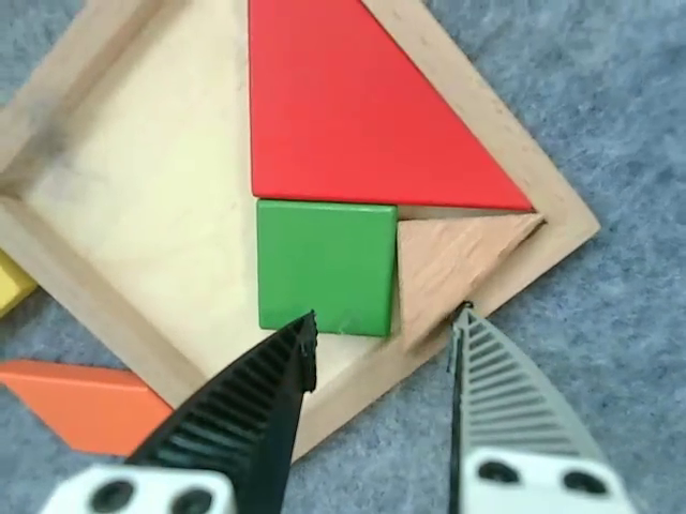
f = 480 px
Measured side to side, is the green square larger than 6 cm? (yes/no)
No.
